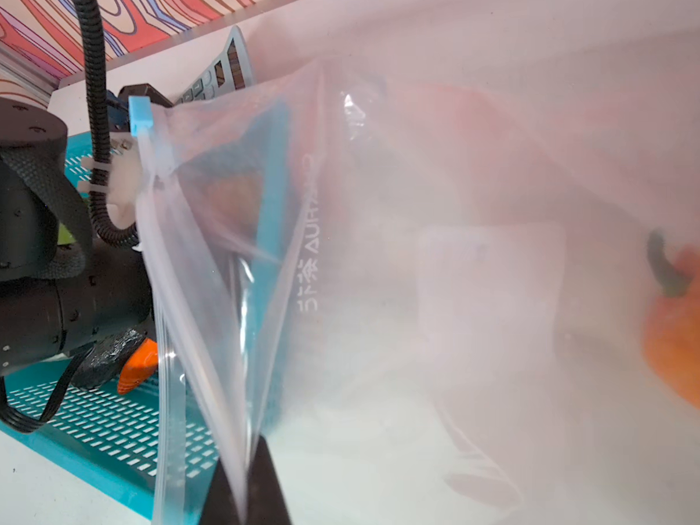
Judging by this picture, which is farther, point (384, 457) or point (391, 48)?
point (391, 48)

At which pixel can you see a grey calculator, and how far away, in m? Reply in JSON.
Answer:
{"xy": [222, 63], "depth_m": 0.393}

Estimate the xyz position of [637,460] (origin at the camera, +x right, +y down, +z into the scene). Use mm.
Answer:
(138, 92, 251)

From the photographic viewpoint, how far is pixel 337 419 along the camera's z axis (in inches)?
11.75

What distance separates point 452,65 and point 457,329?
0.195m

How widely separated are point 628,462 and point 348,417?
0.482 feet

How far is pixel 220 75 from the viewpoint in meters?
0.392

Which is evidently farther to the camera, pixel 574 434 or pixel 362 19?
pixel 362 19

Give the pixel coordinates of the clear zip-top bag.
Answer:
[463,191]

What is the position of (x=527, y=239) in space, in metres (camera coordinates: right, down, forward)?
(0.107, -0.015, 0.290)

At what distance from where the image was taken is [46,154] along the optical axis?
0.125 metres

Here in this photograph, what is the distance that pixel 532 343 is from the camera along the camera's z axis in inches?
10.84

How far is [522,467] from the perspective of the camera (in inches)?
10.37

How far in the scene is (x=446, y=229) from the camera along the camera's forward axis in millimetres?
304

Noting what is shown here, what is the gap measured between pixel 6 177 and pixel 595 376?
306mm

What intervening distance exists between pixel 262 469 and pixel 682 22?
349 millimetres

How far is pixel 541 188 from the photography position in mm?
294

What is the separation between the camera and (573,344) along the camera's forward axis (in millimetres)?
270

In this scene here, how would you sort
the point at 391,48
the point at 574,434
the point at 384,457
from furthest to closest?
the point at 391,48 > the point at 384,457 > the point at 574,434
